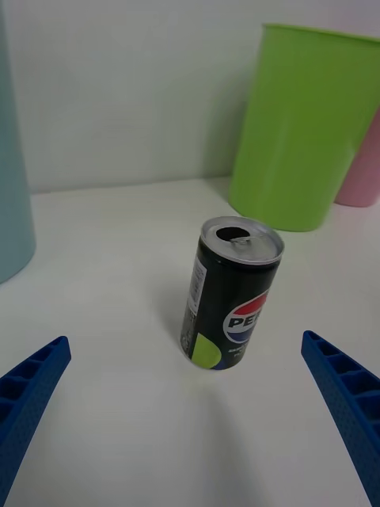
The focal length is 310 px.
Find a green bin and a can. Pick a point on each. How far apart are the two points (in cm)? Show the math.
Green bin: at (309, 123), depth ≈ 34.6 cm
Can: at (233, 293), depth ≈ 18.6 cm
Offset in the image plane ≈ 20.2 cm
Depth offset = 34.6 - 18.6 = 16.0 cm
Straight-line distance = √(offset in the image plane² + depth offset²) = √(20.2² + 16.0²) = 25.8 cm
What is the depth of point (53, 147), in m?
0.393
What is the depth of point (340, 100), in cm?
32.8
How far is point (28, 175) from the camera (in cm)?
40.0
